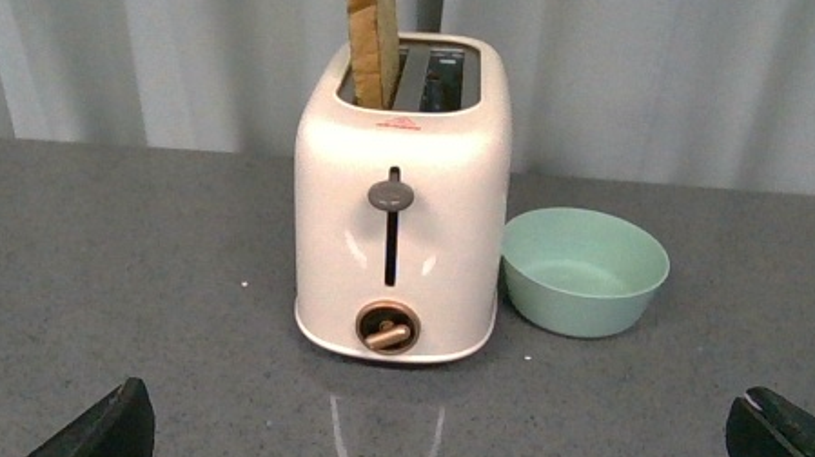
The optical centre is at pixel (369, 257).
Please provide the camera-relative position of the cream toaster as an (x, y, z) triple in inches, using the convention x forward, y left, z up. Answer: [14.7, -0.6, 1.4]
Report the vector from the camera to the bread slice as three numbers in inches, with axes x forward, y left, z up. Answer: [16.2, -0.1, 5.3]
